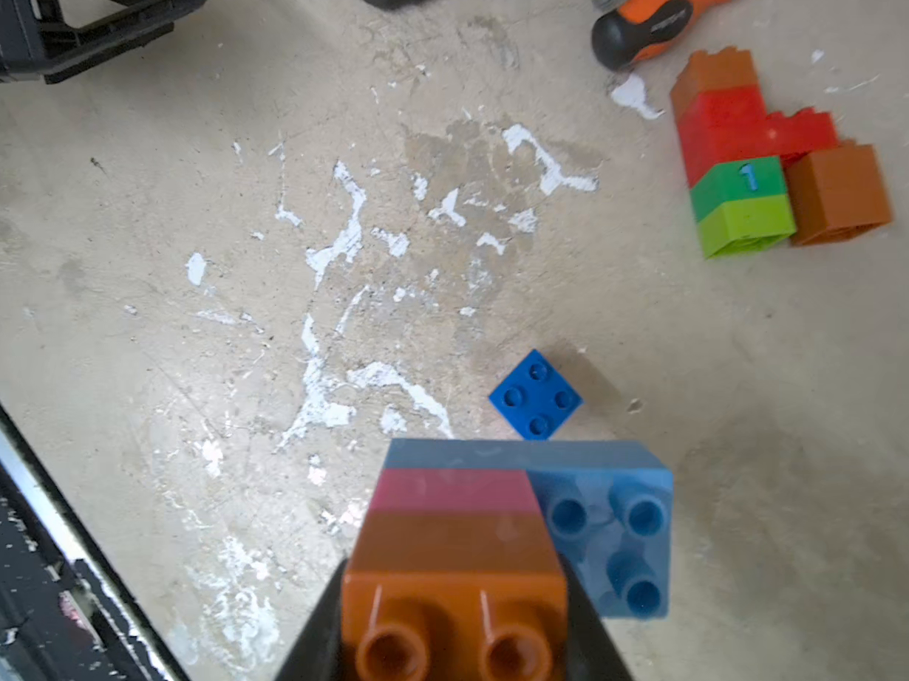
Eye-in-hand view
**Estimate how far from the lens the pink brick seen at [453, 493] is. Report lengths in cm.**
About 9.6 centimetres.

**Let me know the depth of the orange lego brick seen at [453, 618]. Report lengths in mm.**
It's roughly 69 millimetres from the lens.

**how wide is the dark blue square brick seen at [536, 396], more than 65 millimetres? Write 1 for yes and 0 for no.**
0

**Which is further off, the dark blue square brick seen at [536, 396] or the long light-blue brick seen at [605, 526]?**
I'd go with the dark blue square brick.

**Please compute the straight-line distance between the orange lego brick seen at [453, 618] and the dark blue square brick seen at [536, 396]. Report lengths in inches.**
They're about 6.5 inches apart.

